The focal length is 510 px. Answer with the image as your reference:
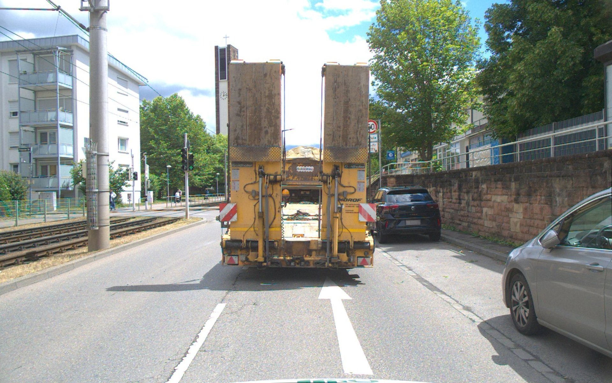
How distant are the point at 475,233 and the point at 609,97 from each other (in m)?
4.74

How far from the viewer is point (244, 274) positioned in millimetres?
9291

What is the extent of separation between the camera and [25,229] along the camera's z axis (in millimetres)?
22378

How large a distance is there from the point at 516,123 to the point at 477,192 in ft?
14.0

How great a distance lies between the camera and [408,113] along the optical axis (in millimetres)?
26388

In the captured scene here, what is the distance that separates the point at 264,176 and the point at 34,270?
5217mm

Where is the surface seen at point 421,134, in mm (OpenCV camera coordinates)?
(5649, -2621, 26253)

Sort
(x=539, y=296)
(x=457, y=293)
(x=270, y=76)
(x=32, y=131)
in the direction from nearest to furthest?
(x=539, y=296) < (x=457, y=293) < (x=270, y=76) < (x=32, y=131)

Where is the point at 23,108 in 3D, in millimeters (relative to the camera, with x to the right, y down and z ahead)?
(-24450, -6473, 43780)

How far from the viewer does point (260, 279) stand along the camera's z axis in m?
8.78

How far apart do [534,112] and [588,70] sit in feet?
8.15

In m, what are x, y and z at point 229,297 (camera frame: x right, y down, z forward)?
(-1.24, 1.58, 7.78)

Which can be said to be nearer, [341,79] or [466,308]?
[466,308]

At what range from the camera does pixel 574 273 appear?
4485mm

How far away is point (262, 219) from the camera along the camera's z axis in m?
8.27

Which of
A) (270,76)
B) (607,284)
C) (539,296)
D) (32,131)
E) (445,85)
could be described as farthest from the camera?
(32,131)

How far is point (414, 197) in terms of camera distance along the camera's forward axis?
14458 mm

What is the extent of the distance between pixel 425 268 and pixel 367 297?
238 centimetres

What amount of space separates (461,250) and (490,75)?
1009cm

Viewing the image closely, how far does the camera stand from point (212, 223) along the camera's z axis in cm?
2285

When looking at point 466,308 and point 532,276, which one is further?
point 466,308

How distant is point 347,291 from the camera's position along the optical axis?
7895mm

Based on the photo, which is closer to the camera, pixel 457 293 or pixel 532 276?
pixel 532 276
